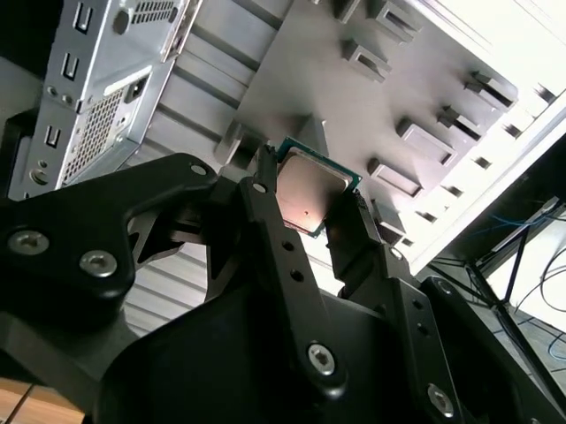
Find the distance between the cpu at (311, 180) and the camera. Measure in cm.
15.1 cm
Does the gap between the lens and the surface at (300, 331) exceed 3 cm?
Yes
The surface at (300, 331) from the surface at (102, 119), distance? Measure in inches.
9.5 in
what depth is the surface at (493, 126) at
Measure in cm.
34.0 cm
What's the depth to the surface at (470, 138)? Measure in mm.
316 mm
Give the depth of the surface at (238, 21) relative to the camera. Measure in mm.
296 mm
